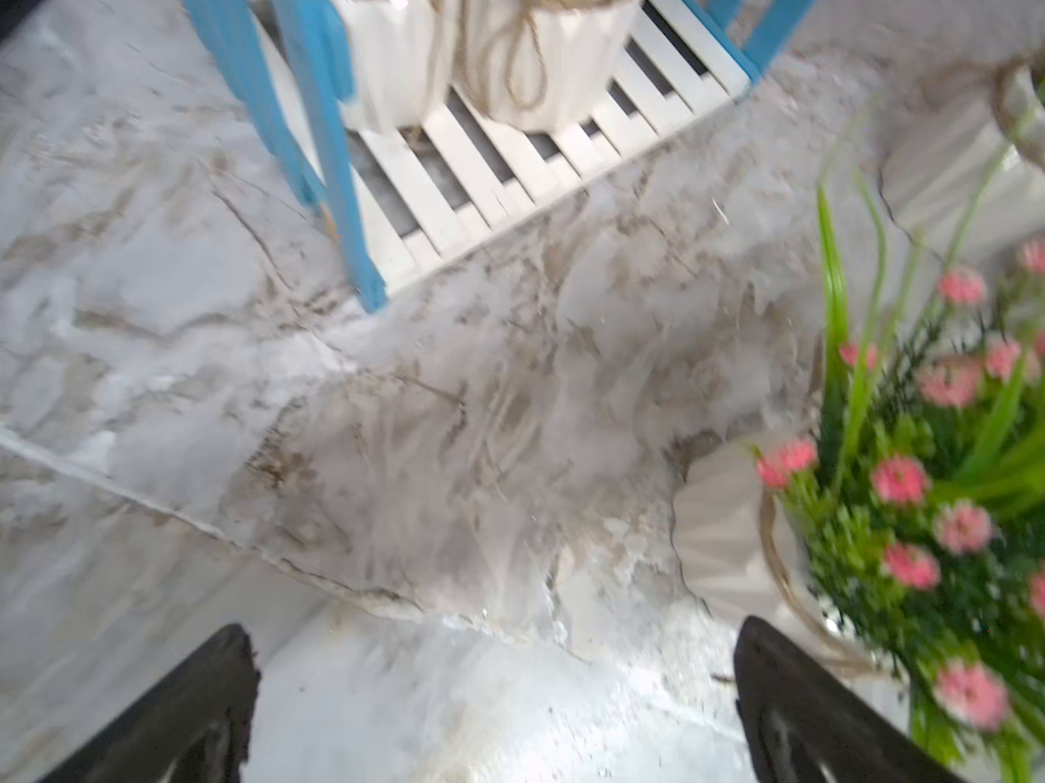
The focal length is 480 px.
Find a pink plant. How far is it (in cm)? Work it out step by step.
Position in the image: (971, 690)
Endpoints: (956, 719), (988, 668)
Size in the image = sqrt((988 - 956)**2 + (719 - 668)**2) = 60 px
Physical size ~ 1.2 cm
Distance = focal length * physical size / size in the image = 480 * 1.2 / 60 = 9.6 cm
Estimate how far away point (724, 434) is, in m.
0.257
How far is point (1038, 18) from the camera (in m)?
0.403
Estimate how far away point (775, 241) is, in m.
0.297
